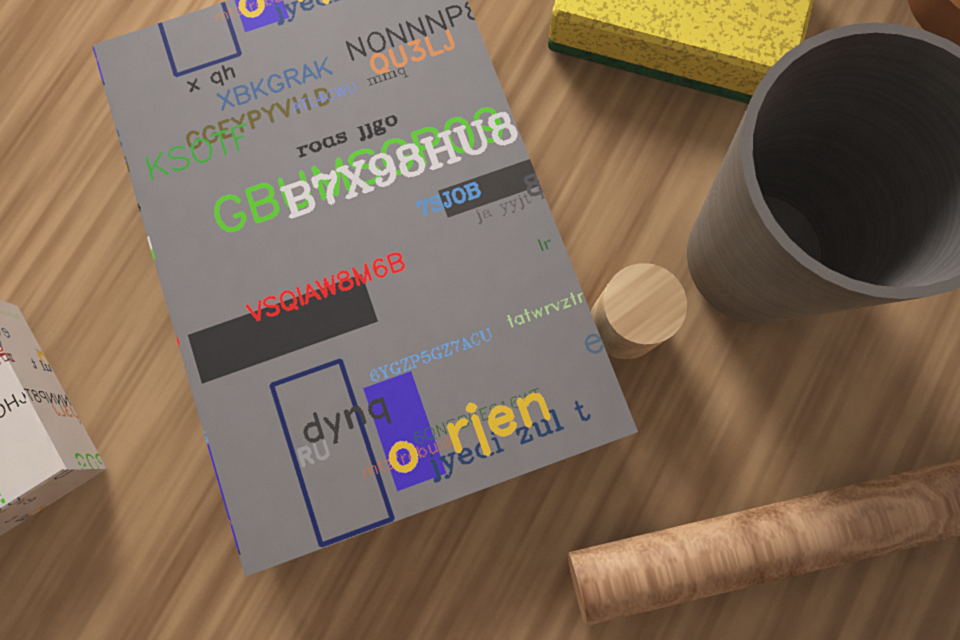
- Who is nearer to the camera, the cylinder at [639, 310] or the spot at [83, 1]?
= cylinder at [639, 310]
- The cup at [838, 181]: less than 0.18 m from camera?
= nope
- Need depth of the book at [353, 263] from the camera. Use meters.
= 0.26
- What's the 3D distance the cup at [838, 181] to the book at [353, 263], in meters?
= 0.17
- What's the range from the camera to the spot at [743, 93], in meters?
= 0.30
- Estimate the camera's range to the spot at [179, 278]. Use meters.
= 0.26
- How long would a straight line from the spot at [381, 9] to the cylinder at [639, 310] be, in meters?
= 0.15
